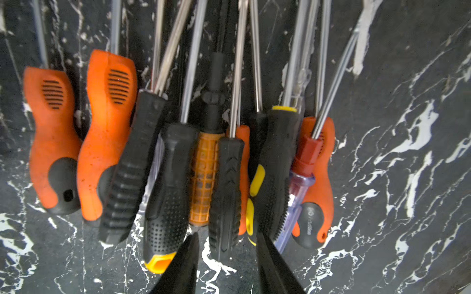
**Question:** For the next grasp on the dark-handled screwdriver at (x=131, y=170), shift left or shift right?
**Answer:** left

**Question:** Seen from my wrist camera, is the dark-handled screwdriver at (x=131, y=170) above or below my line, and how far (centimetres)? Roughly is fine.
**Answer:** up: 4

**Question:** In this picture, how far from the camera is the dark-handled screwdriver at (x=131, y=170) (centimetres)? Roughly is fine. Number only.
**Answer:** 8

